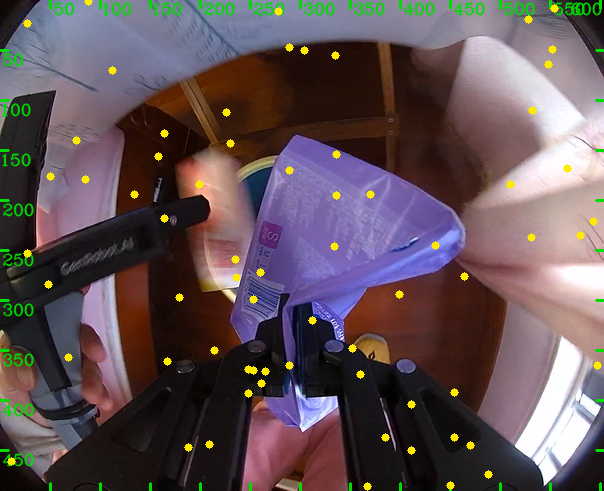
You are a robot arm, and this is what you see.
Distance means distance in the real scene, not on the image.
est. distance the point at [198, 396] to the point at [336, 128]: 0.43 meters
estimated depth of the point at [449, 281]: 0.48 meters
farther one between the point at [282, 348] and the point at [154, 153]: the point at [154, 153]
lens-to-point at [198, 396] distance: 0.06 meters
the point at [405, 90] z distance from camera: 0.54 meters
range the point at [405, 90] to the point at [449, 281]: 0.56 meters
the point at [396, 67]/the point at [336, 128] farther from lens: the point at [396, 67]
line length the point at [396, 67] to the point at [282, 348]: 0.84 meters
